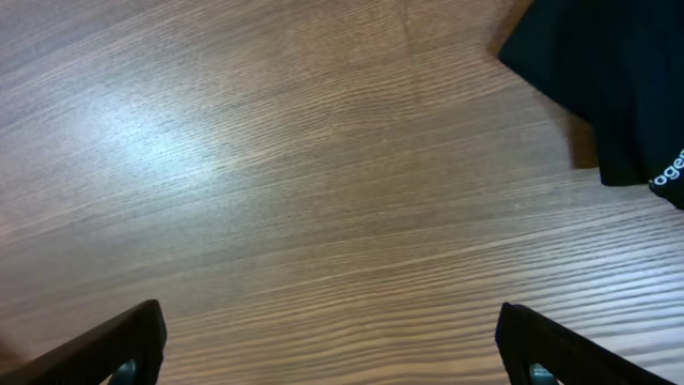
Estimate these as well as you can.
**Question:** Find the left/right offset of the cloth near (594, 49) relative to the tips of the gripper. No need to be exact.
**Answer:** Right: 163 mm

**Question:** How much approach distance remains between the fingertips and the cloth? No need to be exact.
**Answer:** 167 mm

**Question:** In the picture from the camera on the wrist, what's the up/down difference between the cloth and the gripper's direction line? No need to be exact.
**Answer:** Up: 63 mm

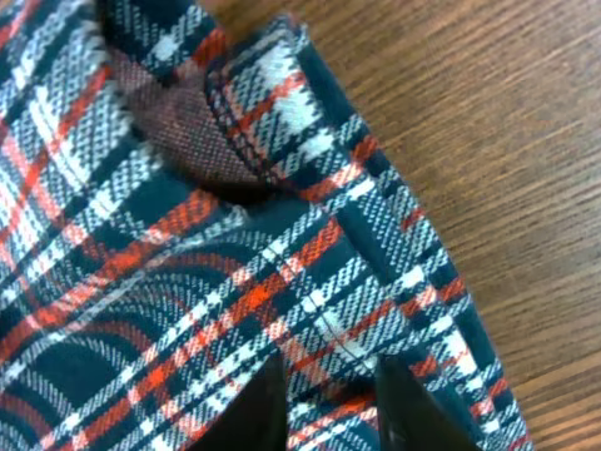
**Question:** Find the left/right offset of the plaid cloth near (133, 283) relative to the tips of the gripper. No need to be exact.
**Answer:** Left: 55 mm

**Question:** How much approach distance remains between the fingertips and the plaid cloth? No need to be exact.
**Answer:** 18 mm

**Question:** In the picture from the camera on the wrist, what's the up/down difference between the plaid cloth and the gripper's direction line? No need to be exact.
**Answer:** Up: 13 mm

